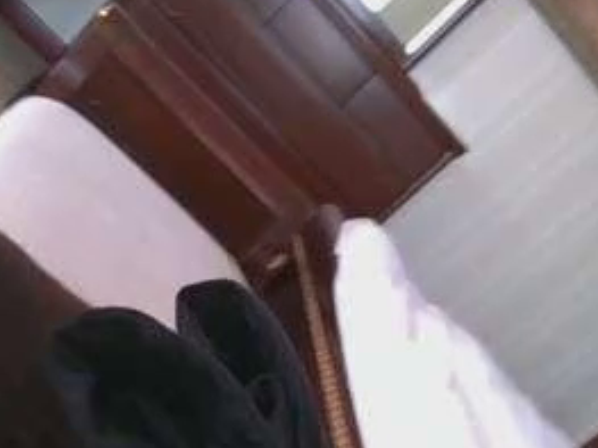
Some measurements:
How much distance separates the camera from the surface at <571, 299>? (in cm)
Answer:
Along the camera's viewing axis, the surface at <571, 299> is 380.1 centimeters out.
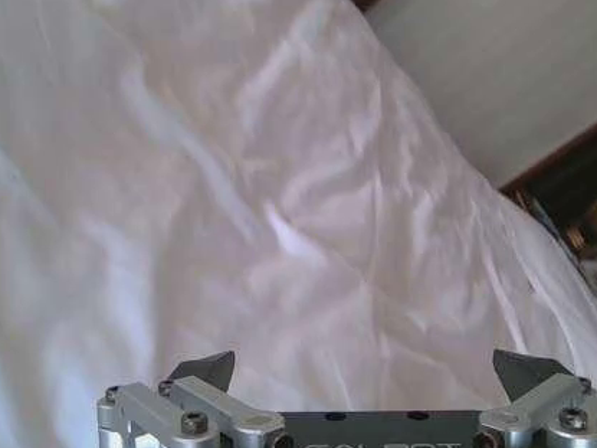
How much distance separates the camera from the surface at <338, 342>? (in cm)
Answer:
Along the camera's viewing axis, the surface at <338, 342> is 44.4 centimeters out.
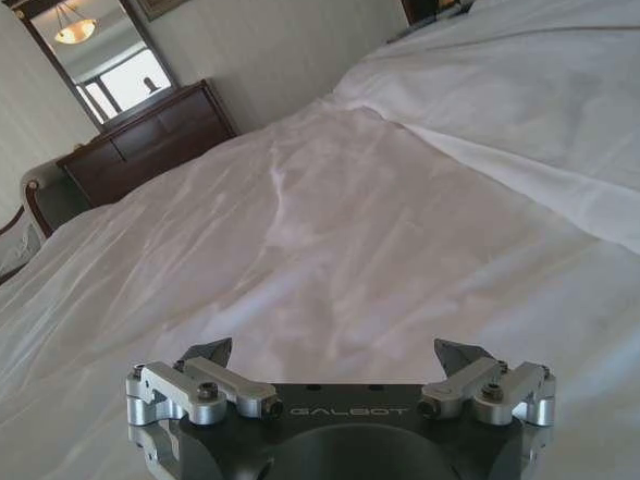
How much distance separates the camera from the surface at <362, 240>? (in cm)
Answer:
Along the camera's viewing axis, the surface at <362, 240> is 41.7 centimeters out.
